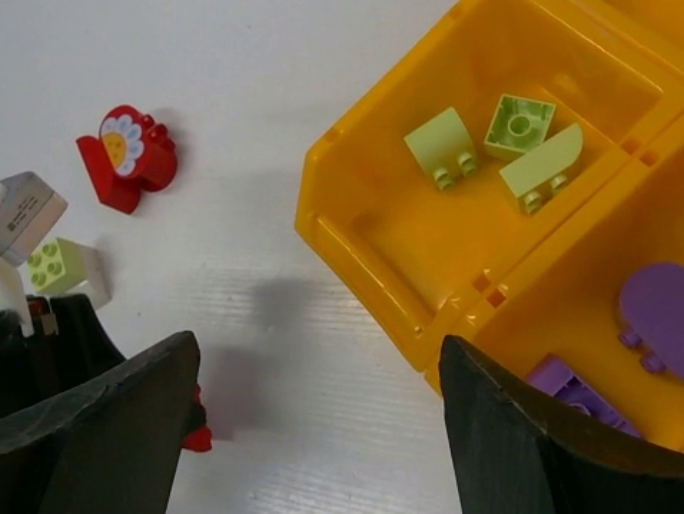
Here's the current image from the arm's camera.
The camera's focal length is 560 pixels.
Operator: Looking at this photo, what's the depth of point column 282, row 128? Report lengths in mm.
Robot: 403 mm
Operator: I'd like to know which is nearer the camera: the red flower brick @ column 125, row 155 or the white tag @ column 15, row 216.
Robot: the white tag
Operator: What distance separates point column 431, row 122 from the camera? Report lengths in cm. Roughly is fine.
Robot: 31 cm
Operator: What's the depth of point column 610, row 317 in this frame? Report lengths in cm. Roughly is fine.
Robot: 30 cm
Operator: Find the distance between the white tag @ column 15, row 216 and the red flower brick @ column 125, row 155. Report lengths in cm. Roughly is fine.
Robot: 18 cm
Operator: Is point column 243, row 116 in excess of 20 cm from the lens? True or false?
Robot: true
